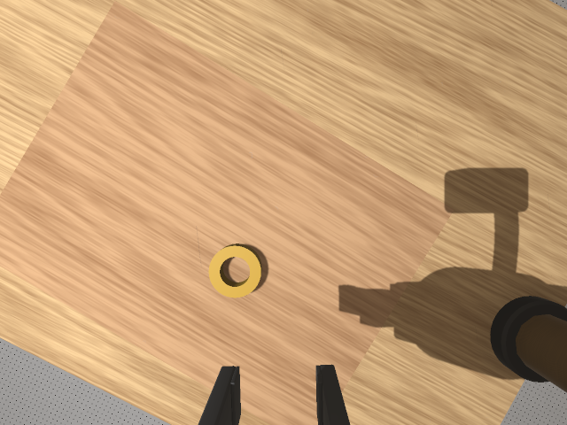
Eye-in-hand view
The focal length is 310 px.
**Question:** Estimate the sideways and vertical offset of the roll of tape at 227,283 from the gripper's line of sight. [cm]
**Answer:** Left 6.1 cm, up 0.0 cm.

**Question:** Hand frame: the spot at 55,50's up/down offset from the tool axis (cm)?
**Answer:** Up 25.3 cm.

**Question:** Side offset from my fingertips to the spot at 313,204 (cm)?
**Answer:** Right 3.2 cm.

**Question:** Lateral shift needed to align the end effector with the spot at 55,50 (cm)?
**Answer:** Left 25.1 cm.

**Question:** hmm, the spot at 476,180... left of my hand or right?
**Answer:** Right.

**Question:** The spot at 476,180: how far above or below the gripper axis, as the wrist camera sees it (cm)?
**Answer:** Up 11.2 cm.

